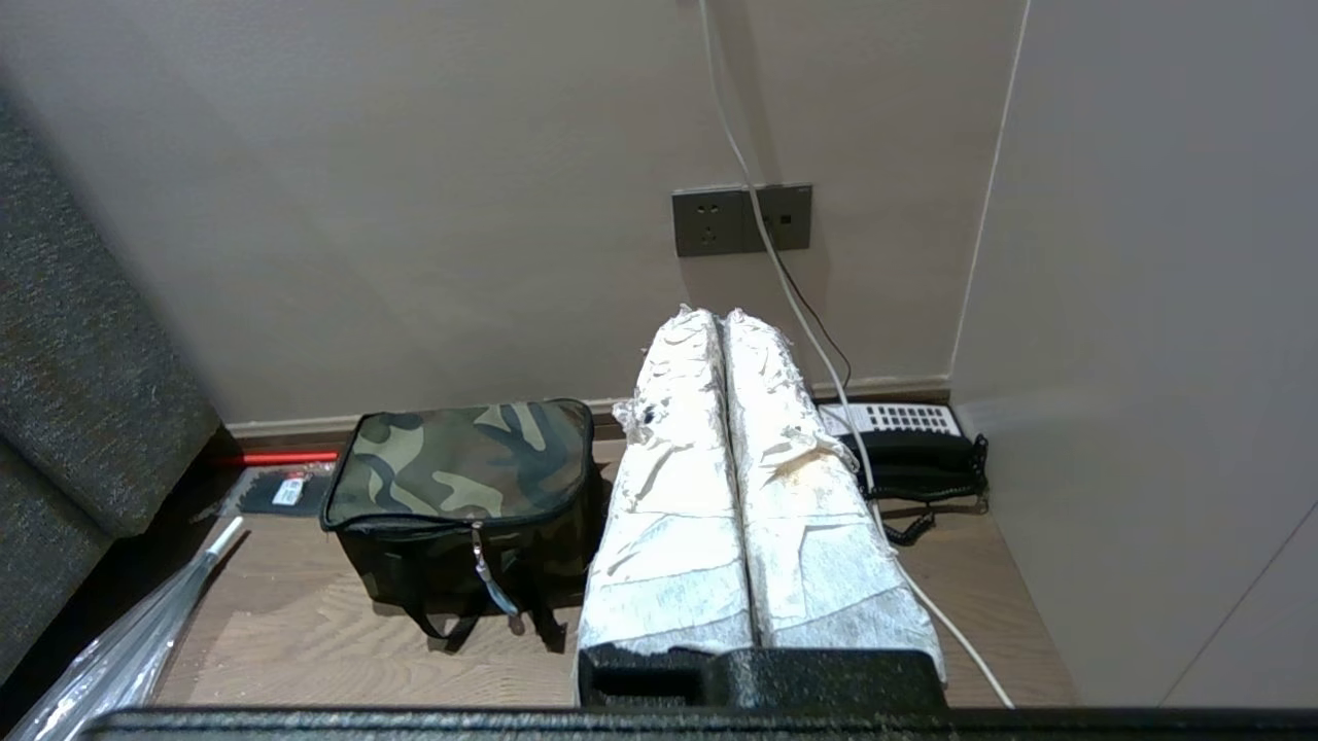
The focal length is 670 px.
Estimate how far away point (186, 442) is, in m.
0.950
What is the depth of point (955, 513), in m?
0.892
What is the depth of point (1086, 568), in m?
0.665
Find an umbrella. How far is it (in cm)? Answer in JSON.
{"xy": [107, 680], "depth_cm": 77.9}
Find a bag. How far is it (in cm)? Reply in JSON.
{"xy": [464, 502], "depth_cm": 77.4}
